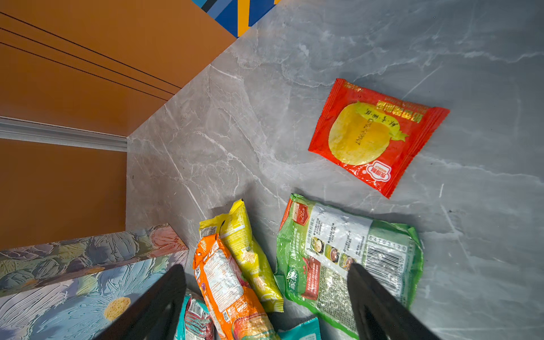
Reading the picture downward from its upper edge, which comes last, the orange packet seen at x=237, y=312 or the red snack packet seen at x=374, y=130?
Answer:
the orange packet
Counting items across the picture from one side, which side, right or left, should you count from for the orange packet seen at x=237, y=312 to be counted after the red snack packet seen at x=374, y=130?
Answer:
right
Rotate the picture 90 degrees clockwise. Does the orange packet seen at x=237, y=312 end up above or below the green packet seen at x=327, y=238?
Answer:
above
